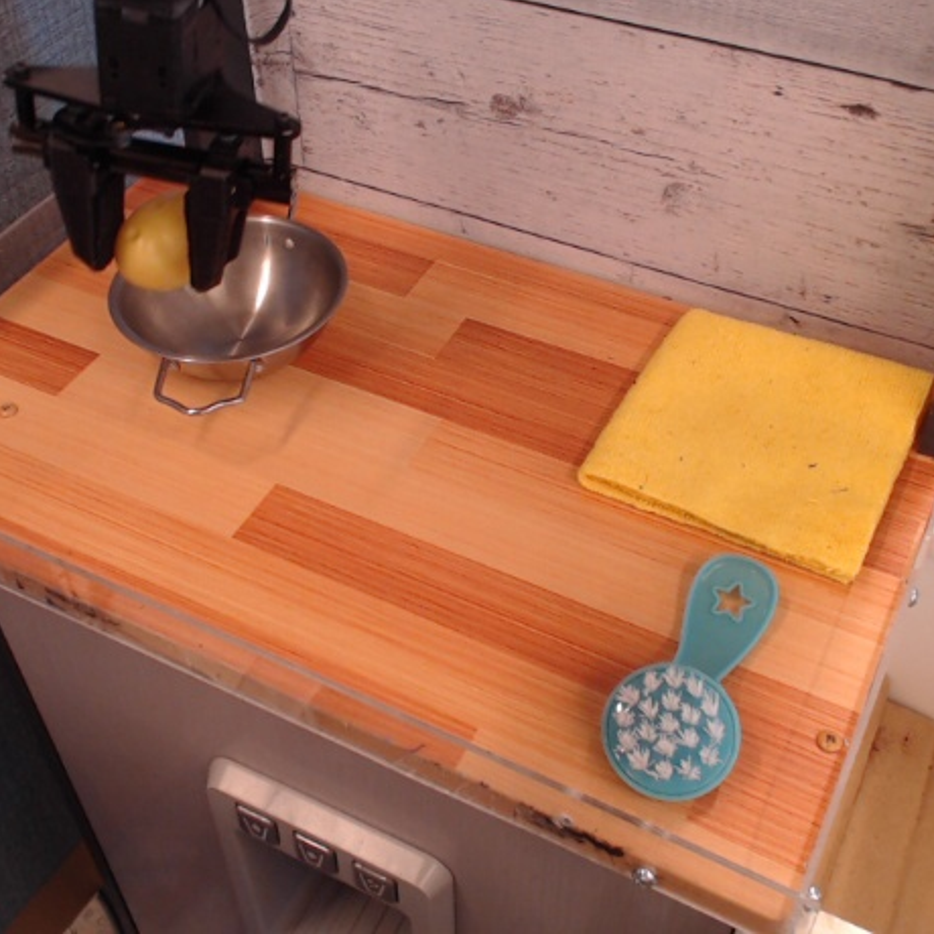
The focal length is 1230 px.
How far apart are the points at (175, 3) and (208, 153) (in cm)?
6.1
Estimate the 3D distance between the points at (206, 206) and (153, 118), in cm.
3.3
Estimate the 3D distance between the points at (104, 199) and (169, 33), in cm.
7.8
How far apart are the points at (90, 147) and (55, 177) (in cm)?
1.6
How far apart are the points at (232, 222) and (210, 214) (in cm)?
0.8
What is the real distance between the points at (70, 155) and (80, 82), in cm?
2.5
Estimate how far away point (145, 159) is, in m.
0.427
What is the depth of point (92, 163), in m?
0.424
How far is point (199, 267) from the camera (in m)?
0.441
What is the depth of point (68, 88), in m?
0.416
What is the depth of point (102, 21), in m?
0.391
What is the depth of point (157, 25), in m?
0.389
